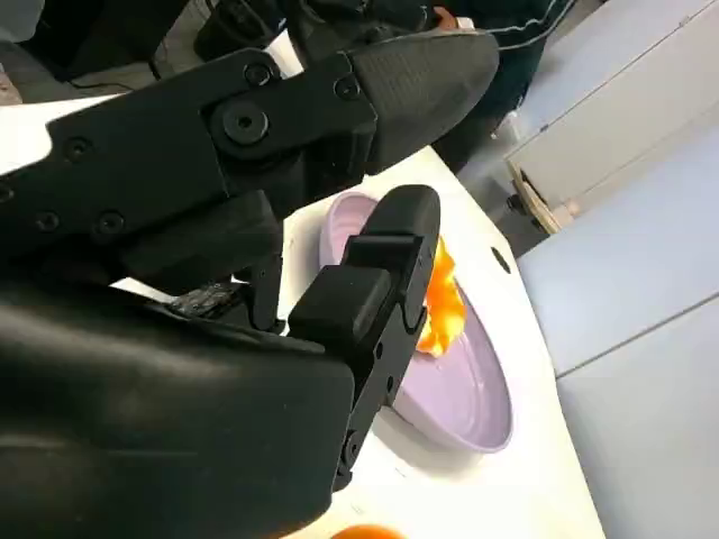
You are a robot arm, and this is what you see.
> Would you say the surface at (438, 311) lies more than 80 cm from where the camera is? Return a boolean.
False
